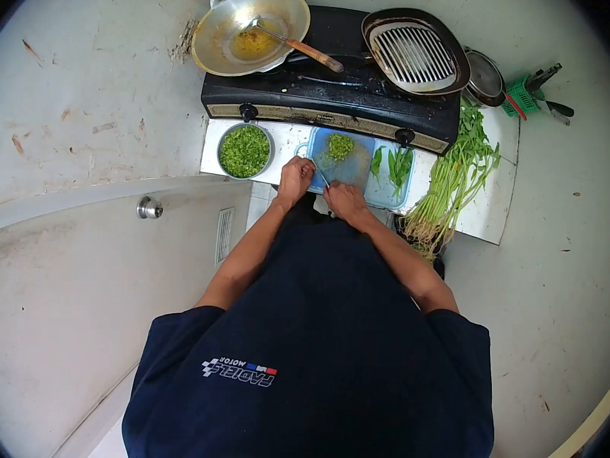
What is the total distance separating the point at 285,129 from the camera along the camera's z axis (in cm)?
65.7

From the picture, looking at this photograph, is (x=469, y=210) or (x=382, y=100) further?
(x=469, y=210)

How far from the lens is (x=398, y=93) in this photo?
1.589ft

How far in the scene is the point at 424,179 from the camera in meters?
0.642

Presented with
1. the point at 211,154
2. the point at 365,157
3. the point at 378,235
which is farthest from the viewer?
the point at 211,154

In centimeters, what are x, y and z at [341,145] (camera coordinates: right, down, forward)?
(10.2, -23.1, 62.0)

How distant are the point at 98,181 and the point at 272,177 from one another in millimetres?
488

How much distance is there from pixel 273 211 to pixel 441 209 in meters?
0.513

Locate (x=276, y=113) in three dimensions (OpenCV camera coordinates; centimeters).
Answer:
(-7.5, -31.1, 57.7)

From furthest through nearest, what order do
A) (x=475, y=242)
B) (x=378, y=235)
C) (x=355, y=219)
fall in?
(x=475, y=242)
(x=355, y=219)
(x=378, y=235)

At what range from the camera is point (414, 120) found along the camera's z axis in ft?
1.645

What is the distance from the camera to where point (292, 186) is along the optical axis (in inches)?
22.45

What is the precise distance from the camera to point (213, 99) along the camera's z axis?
54.7cm

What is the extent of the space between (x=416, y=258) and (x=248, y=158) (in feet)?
1.642

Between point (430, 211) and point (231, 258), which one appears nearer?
point (231, 258)

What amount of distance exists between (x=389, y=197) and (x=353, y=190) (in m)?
0.141

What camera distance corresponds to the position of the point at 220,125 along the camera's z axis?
2.203ft

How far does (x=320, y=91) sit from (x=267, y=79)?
14.2 cm

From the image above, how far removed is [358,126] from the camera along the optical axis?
1.866ft

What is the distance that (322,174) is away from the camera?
2.119ft

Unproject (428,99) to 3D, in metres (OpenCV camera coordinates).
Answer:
(0.318, -0.335, 0.476)

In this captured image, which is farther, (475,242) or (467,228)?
(475,242)

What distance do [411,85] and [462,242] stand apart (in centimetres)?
73.9
